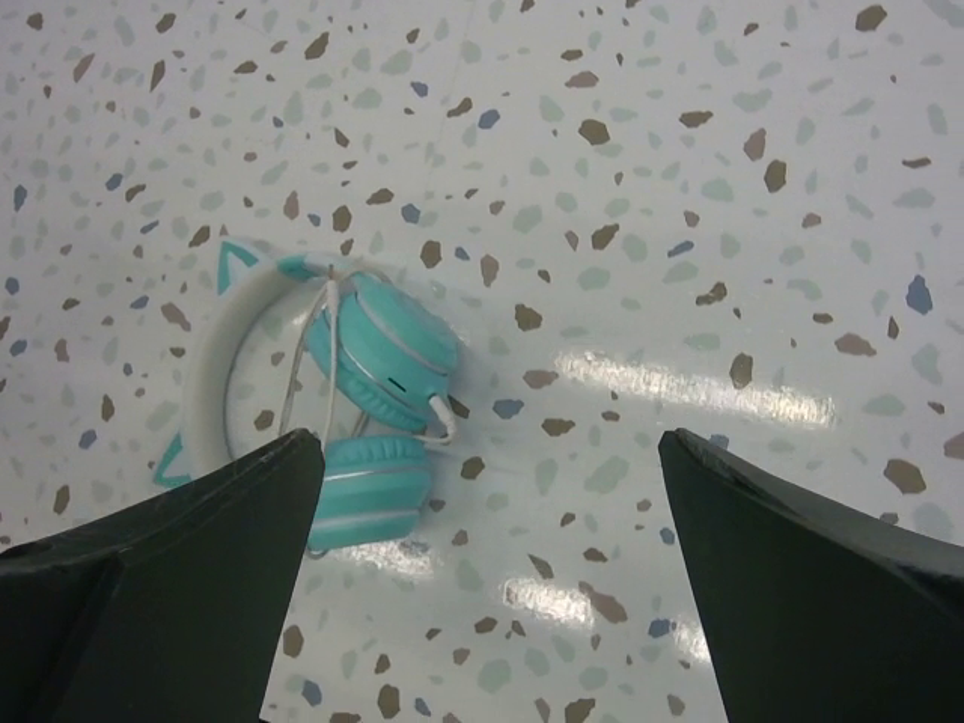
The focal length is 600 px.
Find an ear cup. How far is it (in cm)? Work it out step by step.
Location: (377, 488)
Endpoints: (361, 439), (373, 541)
Span in the image = √((373 - 361)² + (541 - 439)²) = 103 px
Physical span ≈ 5.2 cm
Distance = focal length × physical span / span in the image = 600 × 5.2 / 103 = 30.3 cm
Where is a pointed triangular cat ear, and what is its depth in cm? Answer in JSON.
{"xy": [178, 467], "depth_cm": 37.5}
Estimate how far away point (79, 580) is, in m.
0.063
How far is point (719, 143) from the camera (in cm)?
35.9
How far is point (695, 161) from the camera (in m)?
0.361
